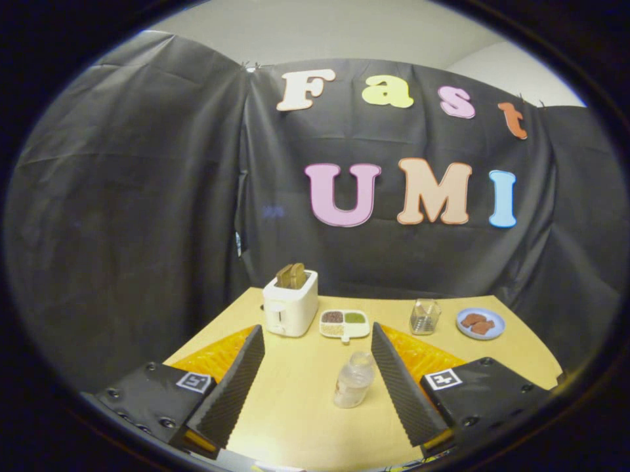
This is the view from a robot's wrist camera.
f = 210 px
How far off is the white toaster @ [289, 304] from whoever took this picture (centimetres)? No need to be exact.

about 52 centimetres

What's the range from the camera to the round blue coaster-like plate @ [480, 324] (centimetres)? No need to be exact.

about 50 centimetres

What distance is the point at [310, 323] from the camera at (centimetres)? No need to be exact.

about 61 centimetres

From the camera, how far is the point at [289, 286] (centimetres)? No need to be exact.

about 59 centimetres

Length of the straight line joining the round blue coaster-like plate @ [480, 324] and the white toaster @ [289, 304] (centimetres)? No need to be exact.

about 63 centimetres

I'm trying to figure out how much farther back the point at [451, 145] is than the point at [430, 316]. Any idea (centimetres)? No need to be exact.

about 21 centimetres

